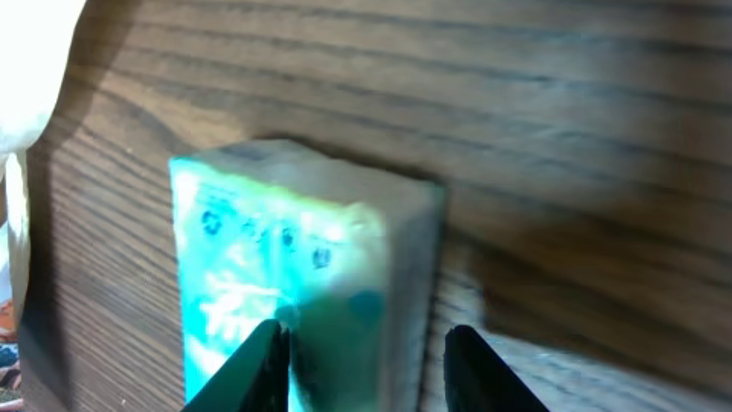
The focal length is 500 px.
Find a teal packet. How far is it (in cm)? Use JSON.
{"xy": [310, 229], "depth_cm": 8.7}
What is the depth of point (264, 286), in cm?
9.5
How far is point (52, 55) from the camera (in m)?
0.120
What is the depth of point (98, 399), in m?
0.185
